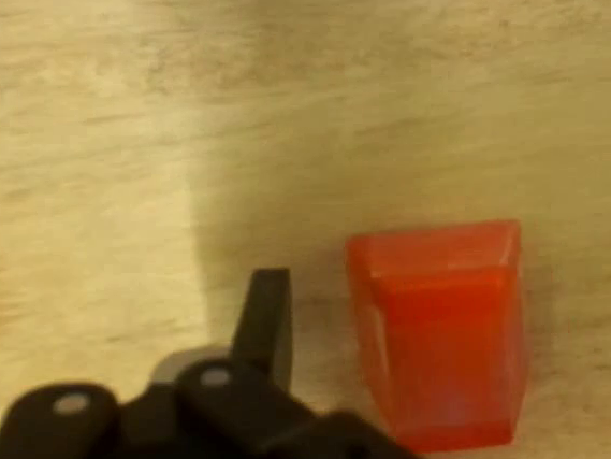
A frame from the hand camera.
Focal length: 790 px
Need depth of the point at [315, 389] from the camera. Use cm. 19.8 cm
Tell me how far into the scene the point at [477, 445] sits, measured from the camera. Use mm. 164 mm
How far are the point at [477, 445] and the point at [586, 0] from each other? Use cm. 9.7 cm
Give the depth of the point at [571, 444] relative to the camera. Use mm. 195 mm
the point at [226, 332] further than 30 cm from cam no
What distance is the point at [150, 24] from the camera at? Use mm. 175 mm
